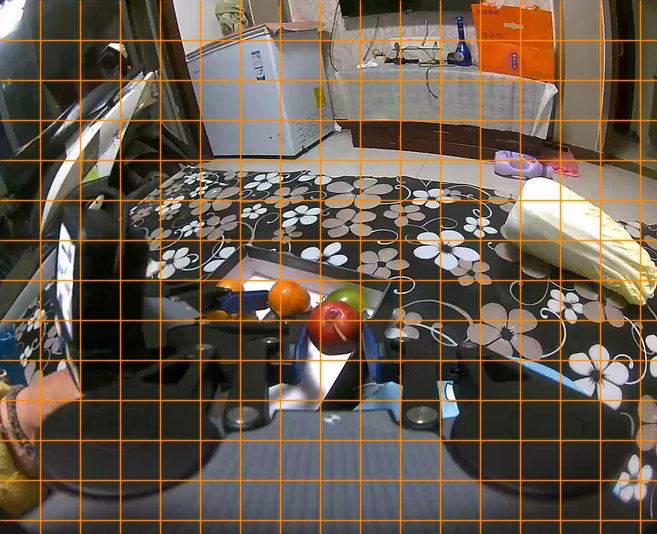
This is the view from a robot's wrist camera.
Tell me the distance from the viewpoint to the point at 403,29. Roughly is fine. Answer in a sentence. I'd say 1.6 metres.
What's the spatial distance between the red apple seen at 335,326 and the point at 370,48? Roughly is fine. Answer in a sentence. My estimate is 2.2 metres.
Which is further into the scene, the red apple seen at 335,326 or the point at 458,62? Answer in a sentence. The point at 458,62 is the more distant one.
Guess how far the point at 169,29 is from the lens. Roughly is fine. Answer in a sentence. I'd estimate 1.5 metres.
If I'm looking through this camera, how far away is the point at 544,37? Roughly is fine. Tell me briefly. Close to 0.9 metres.
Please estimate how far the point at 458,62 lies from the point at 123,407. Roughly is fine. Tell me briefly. approx 1.9 metres
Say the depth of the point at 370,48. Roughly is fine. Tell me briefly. Depth: 1.7 metres.
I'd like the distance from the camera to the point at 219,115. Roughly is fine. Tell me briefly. 1.9 metres or so.
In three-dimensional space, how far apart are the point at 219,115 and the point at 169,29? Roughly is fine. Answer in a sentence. I get 0.8 metres.
